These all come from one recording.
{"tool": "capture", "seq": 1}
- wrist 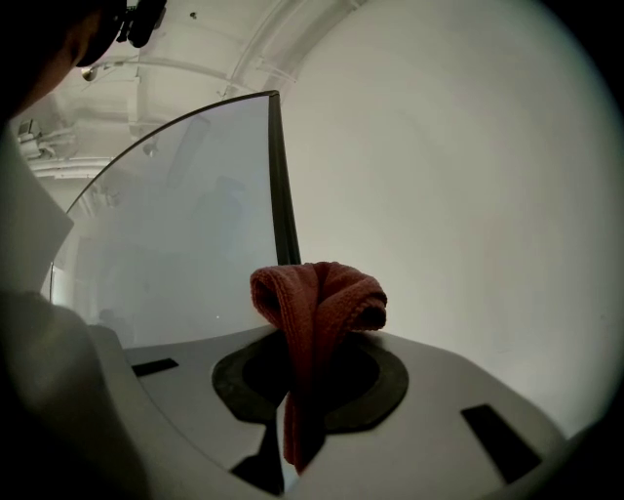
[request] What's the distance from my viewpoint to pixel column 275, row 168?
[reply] 0.156 m.
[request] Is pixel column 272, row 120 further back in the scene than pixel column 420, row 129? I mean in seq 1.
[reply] No.
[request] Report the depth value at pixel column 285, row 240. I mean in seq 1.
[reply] 0.136 m.
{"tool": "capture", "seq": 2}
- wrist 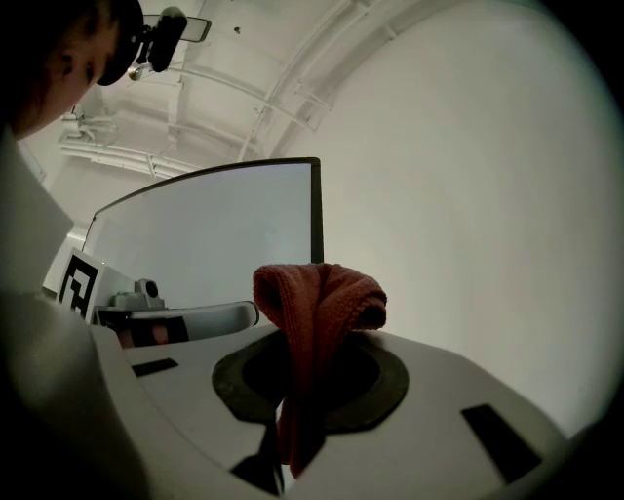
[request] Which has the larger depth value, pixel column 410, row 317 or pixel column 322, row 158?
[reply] Pixel column 322, row 158.
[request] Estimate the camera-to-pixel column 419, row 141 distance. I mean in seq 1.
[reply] 0.324 m.
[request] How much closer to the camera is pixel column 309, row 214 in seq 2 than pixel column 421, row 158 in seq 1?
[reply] 0.065 m.
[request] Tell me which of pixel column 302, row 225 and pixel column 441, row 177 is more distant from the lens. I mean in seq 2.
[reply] Pixel column 441, row 177.
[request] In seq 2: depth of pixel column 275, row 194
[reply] 0.279 m.
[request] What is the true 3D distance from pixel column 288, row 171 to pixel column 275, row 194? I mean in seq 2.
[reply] 0.067 m.
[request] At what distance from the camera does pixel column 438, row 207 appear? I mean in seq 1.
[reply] 0.306 m.
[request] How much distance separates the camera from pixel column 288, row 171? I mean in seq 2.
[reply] 0.299 m.
